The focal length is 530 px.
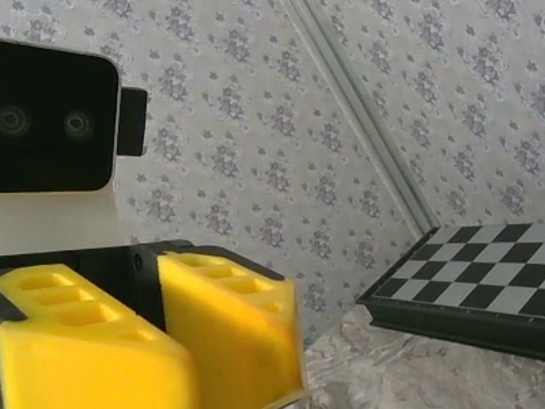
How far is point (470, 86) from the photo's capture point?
0.691 meters

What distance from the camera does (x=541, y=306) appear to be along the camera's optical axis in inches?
19.26

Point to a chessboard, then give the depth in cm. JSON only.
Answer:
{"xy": [533, 280], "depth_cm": 53.2}

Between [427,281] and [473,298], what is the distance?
98mm

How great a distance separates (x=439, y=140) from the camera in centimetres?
79.8

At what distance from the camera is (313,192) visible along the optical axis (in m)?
0.860

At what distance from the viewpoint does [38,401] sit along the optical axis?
3.80 inches

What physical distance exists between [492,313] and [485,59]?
0.316 meters

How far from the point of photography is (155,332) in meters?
0.104

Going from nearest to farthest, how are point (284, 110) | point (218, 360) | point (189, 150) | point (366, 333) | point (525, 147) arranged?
1. point (218, 360)
2. point (525, 147)
3. point (366, 333)
4. point (189, 150)
5. point (284, 110)

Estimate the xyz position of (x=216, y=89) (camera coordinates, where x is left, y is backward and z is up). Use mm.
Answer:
(81, -807, 169)

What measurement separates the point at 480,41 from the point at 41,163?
603mm

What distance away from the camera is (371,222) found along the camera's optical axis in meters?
0.900

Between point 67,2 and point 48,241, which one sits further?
point 67,2

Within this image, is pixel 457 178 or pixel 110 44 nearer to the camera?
pixel 110 44

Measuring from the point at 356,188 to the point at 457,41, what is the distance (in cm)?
29.8

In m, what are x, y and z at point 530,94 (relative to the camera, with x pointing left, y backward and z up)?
(-0.306, -0.622, 0.130)

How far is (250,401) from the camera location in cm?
12.5
